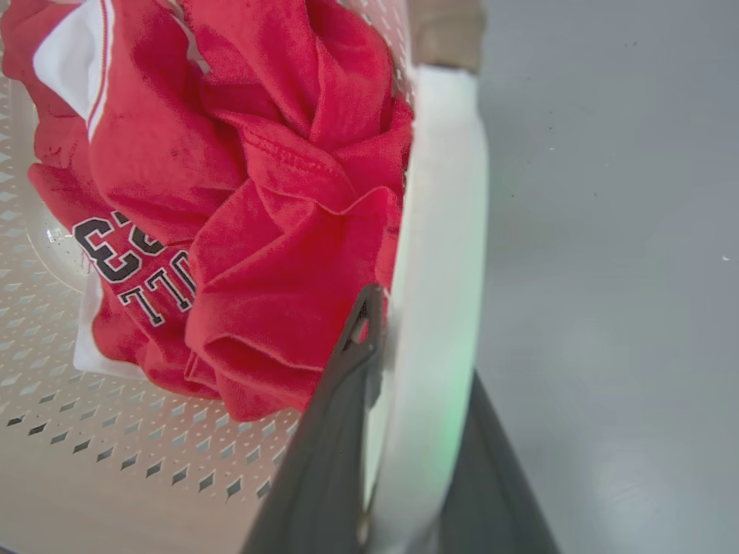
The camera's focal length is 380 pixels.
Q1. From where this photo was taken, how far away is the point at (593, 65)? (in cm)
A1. around 18.8 cm

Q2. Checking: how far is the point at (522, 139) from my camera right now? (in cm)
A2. around 20.9 cm

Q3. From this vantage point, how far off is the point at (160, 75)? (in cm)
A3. around 15.4 cm

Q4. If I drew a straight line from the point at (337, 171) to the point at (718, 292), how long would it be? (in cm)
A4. around 24.0 cm

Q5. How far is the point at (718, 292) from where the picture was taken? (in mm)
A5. around 215 mm

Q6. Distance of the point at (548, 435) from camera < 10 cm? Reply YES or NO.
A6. NO

